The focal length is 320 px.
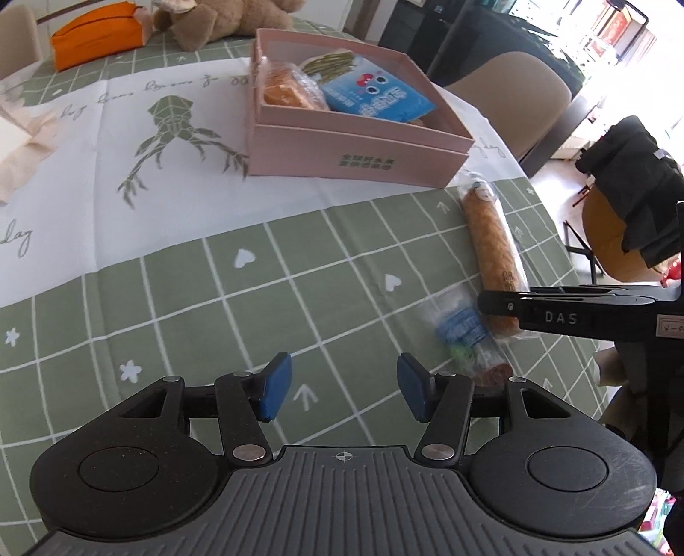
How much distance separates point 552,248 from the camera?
33.1 cm

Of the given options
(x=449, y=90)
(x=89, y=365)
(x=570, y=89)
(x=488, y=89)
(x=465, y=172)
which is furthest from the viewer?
(x=570, y=89)

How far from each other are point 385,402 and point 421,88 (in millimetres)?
335

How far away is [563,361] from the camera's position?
0.835 feet

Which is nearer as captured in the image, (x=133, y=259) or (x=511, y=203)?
(x=133, y=259)

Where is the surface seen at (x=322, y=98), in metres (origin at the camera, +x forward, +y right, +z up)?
(0.248, -0.016, 0.161)

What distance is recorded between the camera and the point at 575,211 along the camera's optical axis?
6.877 feet

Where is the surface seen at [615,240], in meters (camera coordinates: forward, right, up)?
(1.233, 1.467, 0.228)

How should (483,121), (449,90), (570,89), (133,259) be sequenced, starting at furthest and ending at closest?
1. (570,89)
2. (449,90)
3. (483,121)
4. (133,259)

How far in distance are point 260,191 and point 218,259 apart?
7.0 centimetres

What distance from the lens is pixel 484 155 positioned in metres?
0.383

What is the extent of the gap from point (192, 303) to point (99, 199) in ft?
0.412

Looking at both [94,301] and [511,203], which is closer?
[94,301]

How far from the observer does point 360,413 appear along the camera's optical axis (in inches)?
7.17

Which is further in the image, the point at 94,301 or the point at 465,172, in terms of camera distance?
the point at 465,172

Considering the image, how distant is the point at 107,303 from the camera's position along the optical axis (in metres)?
0.164

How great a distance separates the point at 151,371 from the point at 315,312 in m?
0.110

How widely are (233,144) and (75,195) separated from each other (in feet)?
0.489

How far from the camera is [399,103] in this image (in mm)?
269

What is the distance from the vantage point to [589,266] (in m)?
1.783

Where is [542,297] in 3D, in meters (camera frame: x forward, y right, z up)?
(0.156, 0.114, -0.008)

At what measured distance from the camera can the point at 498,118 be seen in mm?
872

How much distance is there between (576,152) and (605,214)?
79.75 inches
